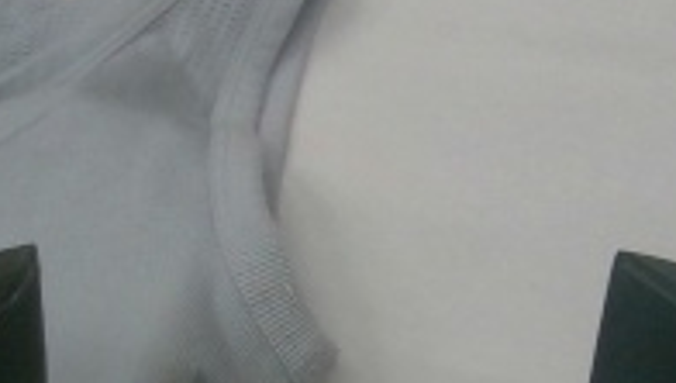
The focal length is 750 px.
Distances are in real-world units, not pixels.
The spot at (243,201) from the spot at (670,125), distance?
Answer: 5.3 in
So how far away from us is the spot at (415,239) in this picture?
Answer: 8.5 in
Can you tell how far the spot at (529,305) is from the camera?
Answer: 7.9 in
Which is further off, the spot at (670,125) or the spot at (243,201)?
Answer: the spot at (670,125)
